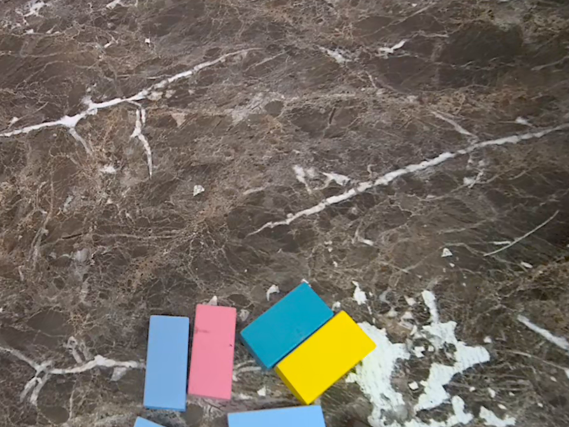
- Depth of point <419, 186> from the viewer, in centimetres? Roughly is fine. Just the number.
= 39
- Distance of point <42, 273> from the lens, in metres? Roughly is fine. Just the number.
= 0.31
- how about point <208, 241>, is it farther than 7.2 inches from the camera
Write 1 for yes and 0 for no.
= 1
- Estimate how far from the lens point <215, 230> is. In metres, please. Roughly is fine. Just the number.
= 0.35
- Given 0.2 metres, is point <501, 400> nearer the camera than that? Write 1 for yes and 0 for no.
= 0
